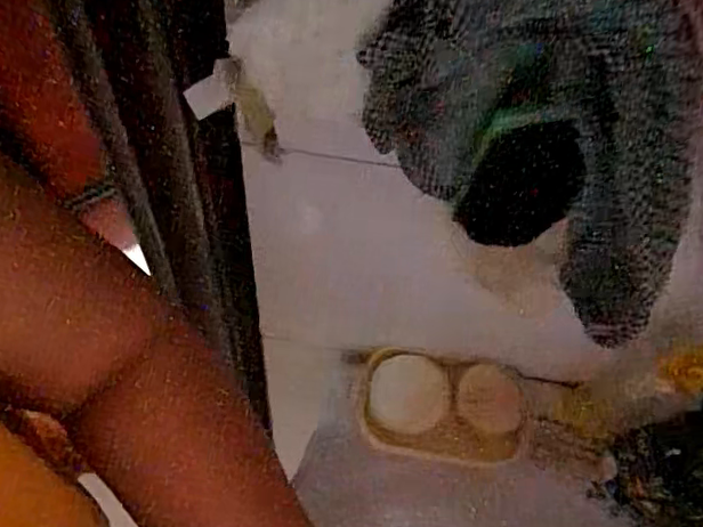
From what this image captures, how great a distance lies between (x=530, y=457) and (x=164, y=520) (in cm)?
30.6

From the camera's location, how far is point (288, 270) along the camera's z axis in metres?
0.473

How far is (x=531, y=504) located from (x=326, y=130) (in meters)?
0.340

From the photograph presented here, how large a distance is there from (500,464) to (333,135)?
310mm

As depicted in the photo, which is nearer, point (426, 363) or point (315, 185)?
point (315, 185)

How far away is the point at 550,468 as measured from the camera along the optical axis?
1.689 ft

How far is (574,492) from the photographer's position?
1.672ft

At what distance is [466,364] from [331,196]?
0.210m

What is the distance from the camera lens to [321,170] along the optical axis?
1.219ft

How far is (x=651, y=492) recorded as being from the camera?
49.0 centimetres

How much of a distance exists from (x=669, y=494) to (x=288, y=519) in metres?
0.302

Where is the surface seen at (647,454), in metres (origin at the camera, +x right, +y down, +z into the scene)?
(0.215, 0.139, 0.494)

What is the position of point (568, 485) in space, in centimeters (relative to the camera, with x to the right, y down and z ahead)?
(16.4, 16.7, 51.1)

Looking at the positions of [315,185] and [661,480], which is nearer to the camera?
[315,185]

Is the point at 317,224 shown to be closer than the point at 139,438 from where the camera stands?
No

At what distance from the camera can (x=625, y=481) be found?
0.501 metres

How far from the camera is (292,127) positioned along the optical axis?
0.330 m

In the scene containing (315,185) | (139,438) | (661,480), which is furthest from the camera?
(661,480)

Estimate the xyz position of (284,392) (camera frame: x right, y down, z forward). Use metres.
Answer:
(-0.054, 0.105, 0.542)

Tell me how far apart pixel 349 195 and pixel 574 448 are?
278 mm

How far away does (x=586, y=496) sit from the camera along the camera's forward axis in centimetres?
50.8

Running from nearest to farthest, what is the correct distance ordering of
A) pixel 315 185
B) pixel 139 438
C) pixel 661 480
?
pixel 139 438
pixel 315 185
pixel 661 480

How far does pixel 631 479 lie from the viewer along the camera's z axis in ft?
1.630
